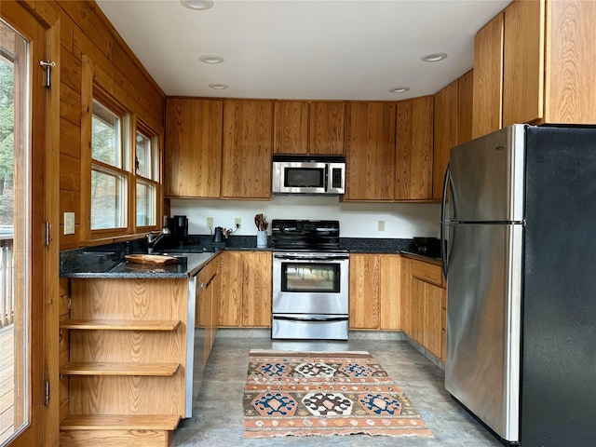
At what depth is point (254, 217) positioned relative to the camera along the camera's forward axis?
429 centimetres

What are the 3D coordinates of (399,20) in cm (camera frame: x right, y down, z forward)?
(59, -118, 232)

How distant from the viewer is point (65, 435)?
1901 mm

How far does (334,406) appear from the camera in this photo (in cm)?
243

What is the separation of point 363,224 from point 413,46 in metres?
2.07

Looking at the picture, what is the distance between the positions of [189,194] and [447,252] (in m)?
2.53

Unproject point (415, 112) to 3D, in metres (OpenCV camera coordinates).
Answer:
(1.14, -1.07, 3.83)

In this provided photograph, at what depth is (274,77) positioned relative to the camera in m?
3.32

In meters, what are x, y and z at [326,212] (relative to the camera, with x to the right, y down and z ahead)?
(0.31, -0.12, 4.32)

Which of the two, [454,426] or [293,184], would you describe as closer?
[454,426]

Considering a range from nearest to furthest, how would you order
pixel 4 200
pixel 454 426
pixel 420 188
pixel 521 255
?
pixel 4 200
pixel 521 255
pixel 454 426
pixel 420 188

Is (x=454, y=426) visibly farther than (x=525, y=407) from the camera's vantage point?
Yes

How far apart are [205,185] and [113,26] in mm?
1732

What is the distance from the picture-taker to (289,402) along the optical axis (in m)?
2.46

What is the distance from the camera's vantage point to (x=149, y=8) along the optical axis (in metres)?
2.22

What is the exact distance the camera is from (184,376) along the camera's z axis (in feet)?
6.72

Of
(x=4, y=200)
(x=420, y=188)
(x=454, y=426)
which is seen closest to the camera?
(x=4, y=200)

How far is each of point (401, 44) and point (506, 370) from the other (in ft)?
6.74

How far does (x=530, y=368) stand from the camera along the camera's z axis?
187cm

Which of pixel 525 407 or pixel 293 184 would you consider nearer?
pixel 525 407

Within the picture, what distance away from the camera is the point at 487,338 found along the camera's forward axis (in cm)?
202

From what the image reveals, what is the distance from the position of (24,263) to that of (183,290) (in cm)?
70

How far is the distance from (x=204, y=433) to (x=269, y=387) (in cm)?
63
